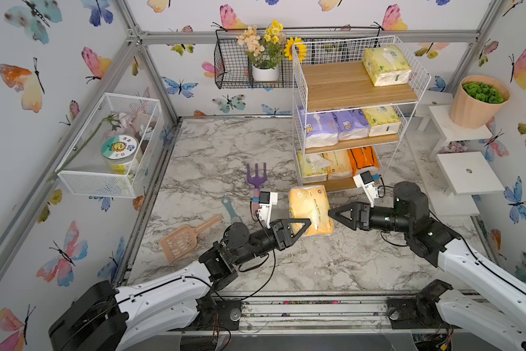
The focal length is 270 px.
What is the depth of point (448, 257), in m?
0.537
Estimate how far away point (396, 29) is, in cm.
95.6
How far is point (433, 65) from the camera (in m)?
1.042
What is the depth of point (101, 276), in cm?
80.9
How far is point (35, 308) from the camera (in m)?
0.595
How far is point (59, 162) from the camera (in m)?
0.595
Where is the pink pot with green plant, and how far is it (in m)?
(477, 98), 0.795 m
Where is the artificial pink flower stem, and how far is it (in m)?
(120, 122), 0.765 m
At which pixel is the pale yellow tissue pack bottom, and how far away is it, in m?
(309, 164), 1.000 m
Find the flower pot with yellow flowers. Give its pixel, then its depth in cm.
(264, 50), 86.7 cm
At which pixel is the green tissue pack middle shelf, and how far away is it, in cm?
(386, 120), 80.1 cm
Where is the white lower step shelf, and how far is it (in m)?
(467, 173), 0.863 m
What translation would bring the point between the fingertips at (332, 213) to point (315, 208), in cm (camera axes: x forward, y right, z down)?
-2.8, -4.7, -2.0
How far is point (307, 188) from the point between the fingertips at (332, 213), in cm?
9.2
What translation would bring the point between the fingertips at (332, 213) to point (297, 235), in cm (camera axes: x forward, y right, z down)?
-5.0, -9.1, 4.0
